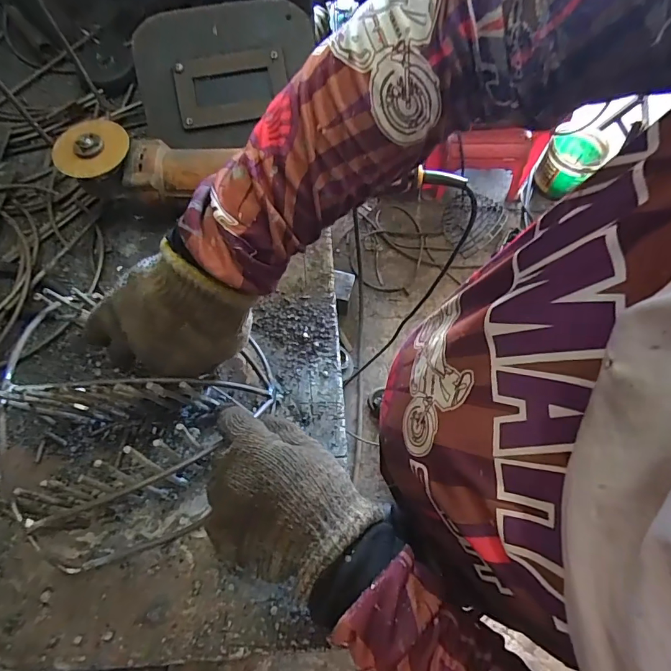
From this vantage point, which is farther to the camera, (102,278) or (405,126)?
(102,278)

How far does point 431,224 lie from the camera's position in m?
1.499

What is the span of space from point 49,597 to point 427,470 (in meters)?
0.327

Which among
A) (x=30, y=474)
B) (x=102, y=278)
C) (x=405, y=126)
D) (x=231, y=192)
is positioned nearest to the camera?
(x=405, y=126)

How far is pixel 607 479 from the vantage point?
0.169 metres

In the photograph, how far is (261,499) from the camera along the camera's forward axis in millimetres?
299

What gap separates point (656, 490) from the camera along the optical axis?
0.160m

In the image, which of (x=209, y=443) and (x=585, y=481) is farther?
(x=209, y=443)

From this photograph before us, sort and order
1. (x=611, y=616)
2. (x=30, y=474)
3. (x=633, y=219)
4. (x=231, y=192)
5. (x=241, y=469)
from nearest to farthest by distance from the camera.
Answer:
(x=611, y=616) → (x=633, y=219) → (x=231, y=192) → (x=241, y=469) → (x=30, y=474)

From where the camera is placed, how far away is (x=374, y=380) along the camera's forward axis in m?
1.326

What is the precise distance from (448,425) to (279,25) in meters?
0.511

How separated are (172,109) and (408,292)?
1.055 metres

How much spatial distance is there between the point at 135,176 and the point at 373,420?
988mm

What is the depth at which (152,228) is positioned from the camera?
507mm

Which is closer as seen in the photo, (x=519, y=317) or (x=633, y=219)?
(x=633, y=219)

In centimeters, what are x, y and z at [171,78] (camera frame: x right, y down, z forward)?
(-19.7, -30.9, 51.9)

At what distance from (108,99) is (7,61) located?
0.173 m

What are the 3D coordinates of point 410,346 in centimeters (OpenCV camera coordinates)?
(6.4, 1.0, 37.1)

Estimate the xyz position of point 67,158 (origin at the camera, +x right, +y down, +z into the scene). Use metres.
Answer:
(-0.267, -0.176, 0.432)

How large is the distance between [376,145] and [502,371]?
0.491ft

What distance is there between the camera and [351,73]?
0.751 ft

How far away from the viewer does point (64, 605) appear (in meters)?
0.355

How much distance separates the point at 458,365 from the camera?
28.5cm
